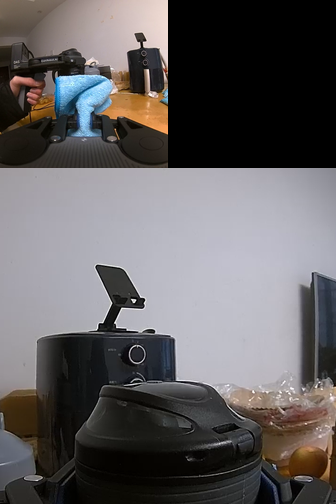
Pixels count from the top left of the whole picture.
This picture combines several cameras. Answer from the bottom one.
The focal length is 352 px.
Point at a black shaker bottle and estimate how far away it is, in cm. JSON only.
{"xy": [167, 464], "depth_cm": 9.3}
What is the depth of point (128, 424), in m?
0.10
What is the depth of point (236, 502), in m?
0.10
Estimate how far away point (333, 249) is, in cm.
170.8
